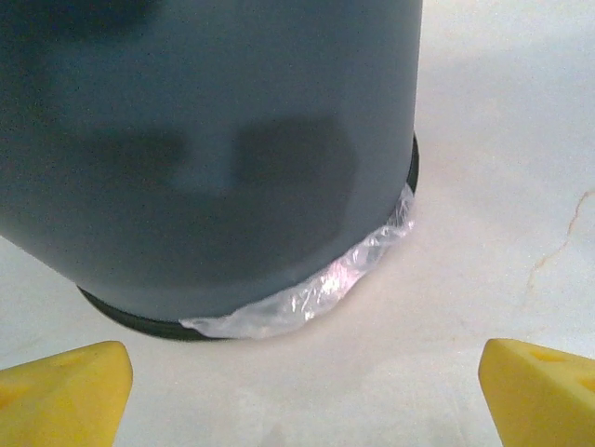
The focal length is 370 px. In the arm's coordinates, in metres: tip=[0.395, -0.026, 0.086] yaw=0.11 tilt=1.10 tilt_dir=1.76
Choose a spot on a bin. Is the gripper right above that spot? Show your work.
Bin: at (204, 158)
Spot straight below the gripper: (332, 411)
Offset right in the image ≈ -0.020 m
Offset up in the image ≈ 0.043 m
Image right, in the arm's axes = (cos(yaw), sin(yaw)) = (cos(0.11), sin(0.11)) = (0.994, 0.110)
Image up, in the arm's axes = (-sin(yaw), cos(yaw)) = (-0.110, 0.994)
Move = offset right × image right + offset up × image up = -0.020 × (0.994, 0.110) + 0.043 × (-0.110, 0.994) = (-0.025, 0.041) m
Target = tip + move = (0.395, -0.026) + (-0.025, 0.041) = (0.370, 0.015) m
Length of the move = √((-0.025)² + 0.041²) = 0.048 m
Lined up (within 0.02 m)? 0.048 ≥ 0.02, so no
